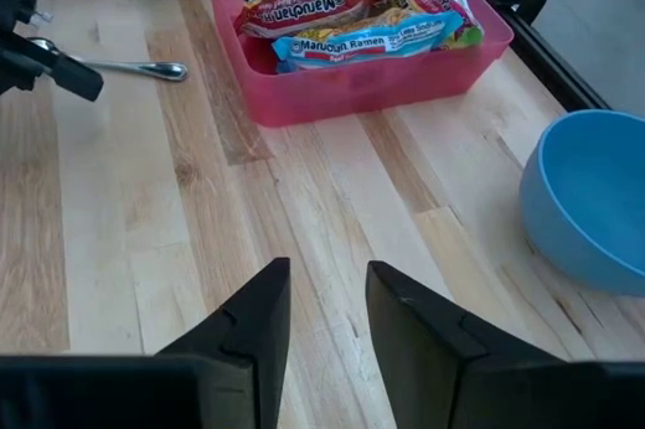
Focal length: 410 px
For someone standing in front of the camera and facing it, is the small teal container at 605,180 to their right or left?
Answer:
Left
Sharing only one half of the picture, left or right, which half would mostly show the small teal container at 605,180?
Answer:
Right
